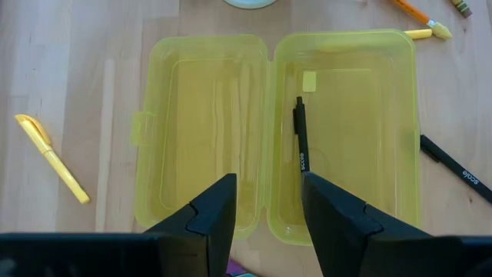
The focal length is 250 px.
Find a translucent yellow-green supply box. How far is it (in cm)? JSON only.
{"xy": [214, 125], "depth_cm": 29.2}
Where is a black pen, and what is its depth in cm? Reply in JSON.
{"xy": [431, 149], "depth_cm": 26.9}
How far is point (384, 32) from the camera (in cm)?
29.2
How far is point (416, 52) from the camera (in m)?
0.29
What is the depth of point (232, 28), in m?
0.31
